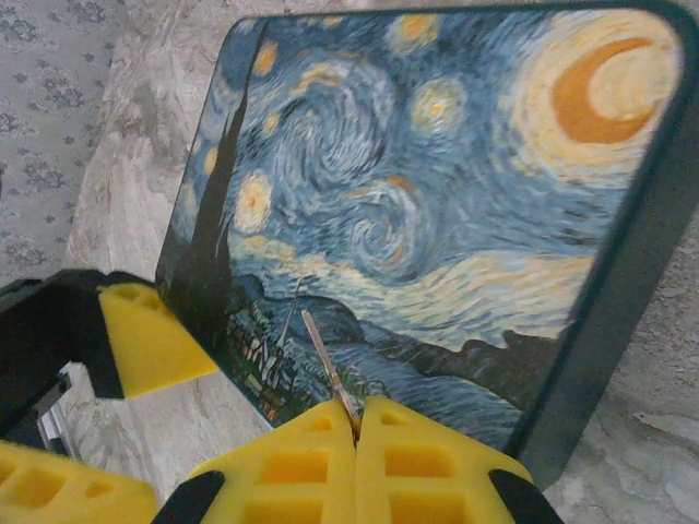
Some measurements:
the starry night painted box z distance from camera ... 0.092 m
